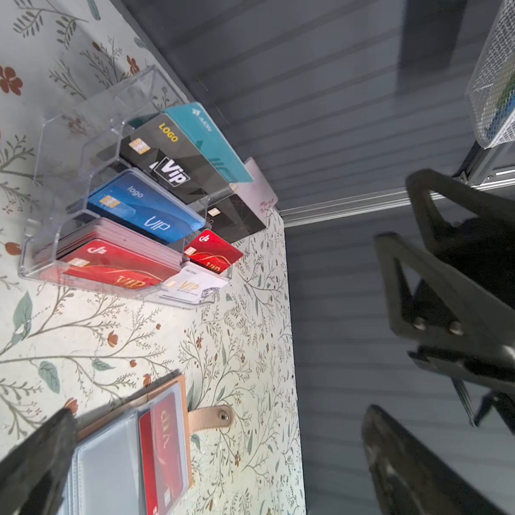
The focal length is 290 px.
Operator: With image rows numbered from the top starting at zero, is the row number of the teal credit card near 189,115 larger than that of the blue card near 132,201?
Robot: no
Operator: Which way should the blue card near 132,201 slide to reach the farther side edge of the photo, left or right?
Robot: right
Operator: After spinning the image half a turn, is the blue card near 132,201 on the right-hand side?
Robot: yes
